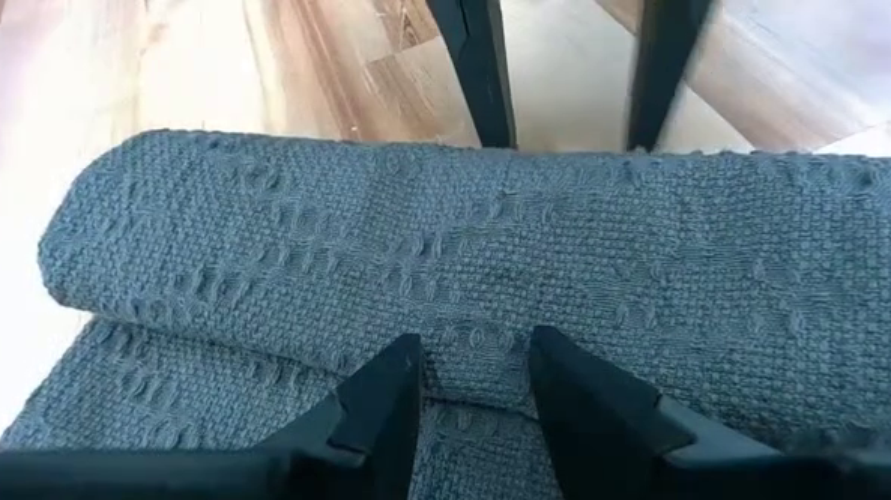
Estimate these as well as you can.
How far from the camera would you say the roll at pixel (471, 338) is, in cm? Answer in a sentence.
The depth is 10 cm.
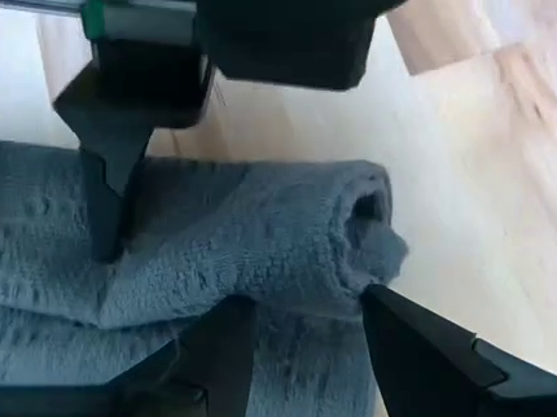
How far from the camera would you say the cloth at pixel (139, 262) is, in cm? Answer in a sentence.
The depth is 13 cm.
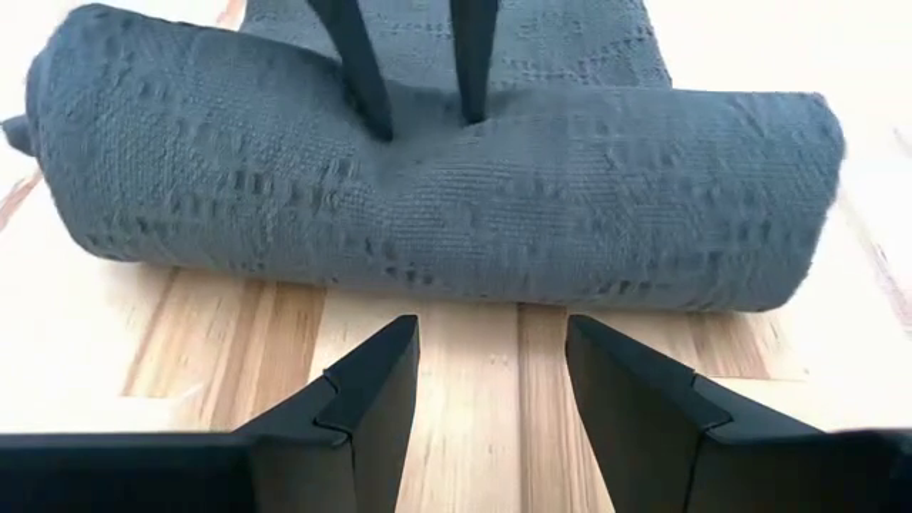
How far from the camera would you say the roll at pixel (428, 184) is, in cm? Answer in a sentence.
The depth is 13 cm.
